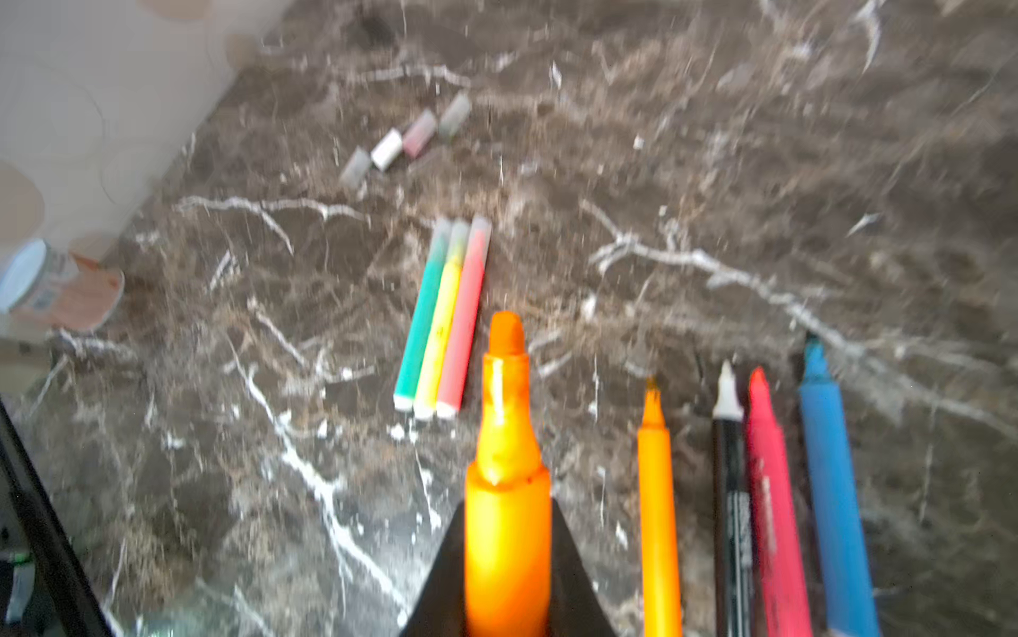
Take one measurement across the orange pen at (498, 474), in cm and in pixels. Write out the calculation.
Real span ≈ 1.5 cm
Edges: (466, 474), (549, 474)
Span in the image = 549 − 466 = 83 px
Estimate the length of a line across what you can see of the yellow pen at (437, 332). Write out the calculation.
Real span ≈ 13.6 cm
Edges: (421, 419), (460, 220)
Span in the image = √((460 − 421)² + (419 − 220)²) = 203 px
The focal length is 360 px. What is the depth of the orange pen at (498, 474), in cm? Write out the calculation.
Distance = focal length × real span / span in the image = 360 × 1.5 / 83 = 6.5 cm
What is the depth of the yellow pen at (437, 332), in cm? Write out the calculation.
Distance = focal length × real span / span in the image = 360 × 13.6 / 203 = 24.1 cm
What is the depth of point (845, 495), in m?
0.149
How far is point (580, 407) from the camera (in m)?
0.208
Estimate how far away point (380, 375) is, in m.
0.260
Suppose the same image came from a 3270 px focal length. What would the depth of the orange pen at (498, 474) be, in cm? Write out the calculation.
Distance = focal length × real span / span in the image = 3270 × 1.5 / 83 = 59.1 cm
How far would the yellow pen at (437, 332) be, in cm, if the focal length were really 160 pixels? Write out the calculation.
Distance = focal length × real span / span in the image = 160 × 13.6 / 203 = 10.7 cm
